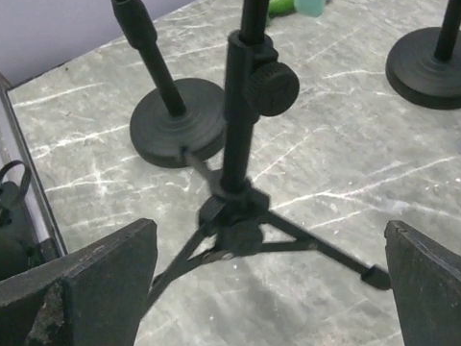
Q: Robot, is the tripod at (261,85) under 4 inches from your finger tips? True or false?
A: true
